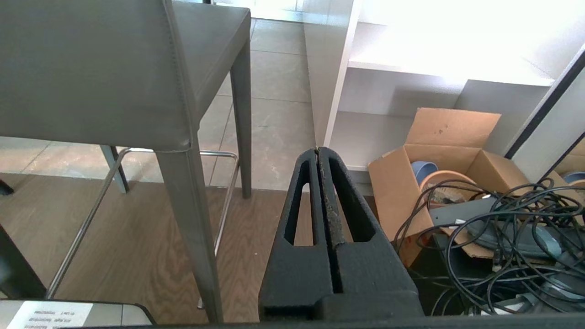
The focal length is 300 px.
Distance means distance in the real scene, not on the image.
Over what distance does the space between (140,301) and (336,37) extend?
839mm

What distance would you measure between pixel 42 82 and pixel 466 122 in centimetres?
89.2

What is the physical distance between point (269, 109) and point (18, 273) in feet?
3.39

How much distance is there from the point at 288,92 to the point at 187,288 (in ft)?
3.41

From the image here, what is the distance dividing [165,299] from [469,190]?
850mm

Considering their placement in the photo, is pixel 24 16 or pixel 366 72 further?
pixel 366 72

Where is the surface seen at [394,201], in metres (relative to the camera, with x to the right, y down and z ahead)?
(0.253, 0.093, 0.749)

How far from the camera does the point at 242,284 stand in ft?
2.47

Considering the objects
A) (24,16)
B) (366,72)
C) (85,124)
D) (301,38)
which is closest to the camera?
(24,16)

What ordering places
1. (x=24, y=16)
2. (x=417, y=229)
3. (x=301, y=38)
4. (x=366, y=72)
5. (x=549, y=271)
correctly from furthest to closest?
(x=301, y=38) > (x=366, y=72) > (x=417, y=229) > (x=549, y=271) > (x=24, y=16)

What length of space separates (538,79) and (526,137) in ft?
0.61

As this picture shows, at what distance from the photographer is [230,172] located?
40.73 inches

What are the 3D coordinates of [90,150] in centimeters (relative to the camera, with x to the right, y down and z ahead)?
(-74.6, -5.6, 105.4)

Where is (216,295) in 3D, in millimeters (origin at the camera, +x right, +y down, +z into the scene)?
(-145, 239, 535)

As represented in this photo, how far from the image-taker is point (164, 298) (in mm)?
712

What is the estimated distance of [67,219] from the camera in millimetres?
834

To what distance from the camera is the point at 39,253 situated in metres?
0.75

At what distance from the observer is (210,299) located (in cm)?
53.1

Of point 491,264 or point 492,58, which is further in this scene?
point 492,58

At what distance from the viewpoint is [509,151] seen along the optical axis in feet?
2.89

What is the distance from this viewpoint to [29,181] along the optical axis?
93.0 cm

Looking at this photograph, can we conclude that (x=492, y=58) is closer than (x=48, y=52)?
No

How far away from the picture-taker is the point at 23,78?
0.822 ft
